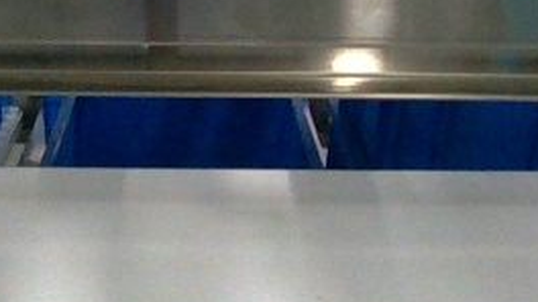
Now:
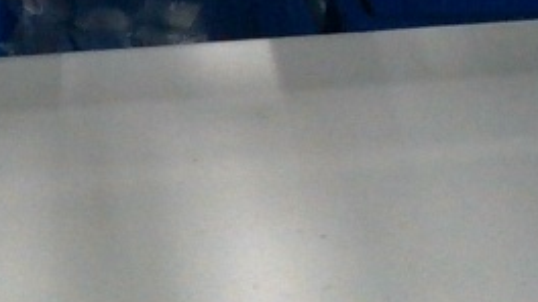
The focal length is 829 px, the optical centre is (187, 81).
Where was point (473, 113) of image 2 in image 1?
[448, 227]
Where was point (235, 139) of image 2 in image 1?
[255, 231]
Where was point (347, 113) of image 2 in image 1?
[345, 220]
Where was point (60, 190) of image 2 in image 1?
[115, 253]
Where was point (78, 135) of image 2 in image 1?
[133, 219]
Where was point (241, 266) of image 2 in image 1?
out of view
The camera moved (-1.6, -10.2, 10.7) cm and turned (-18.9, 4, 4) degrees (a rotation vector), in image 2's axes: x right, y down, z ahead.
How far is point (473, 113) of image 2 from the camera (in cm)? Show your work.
Same point in image 1: (448, 227)
Lens distortion: small
Corrected for the turn = (448, 227) rotated by (18.9, -4, -4) degrees = (385, -65)
Parallax in y = -65 − 113 = -178 px
Pixels from centre = -65 − 81 = -146 px
Depth = (focal length × move down − pixels from centre × move ahead) / parallax = (829 × (-10.2) − (-146) × 10.7) / (-178) = (-8455.8 − (-1562.2)) / (-178) = -6893.6 / (-178) = 38.7 cm
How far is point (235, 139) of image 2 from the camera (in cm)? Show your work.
Same point in image 1: (255, 231)
Lens distortion: small
Corrected for the turn = (255, 231) rotated by (18.9, -4, -4) degrees = (197, -48)
Parallax in y = -48 − 139 = -187 px
Pixels from centre = -48 − 81 = -129 px
Depth = (focal length × move down − pixels from centre × move ahead) / parallax = (829 × (-10.2) − (-129) × 10.7) / (-187) = (-8455.8 − (-1380.3)) / (-187) = -7075.5 / (-187) = 37.8 cm
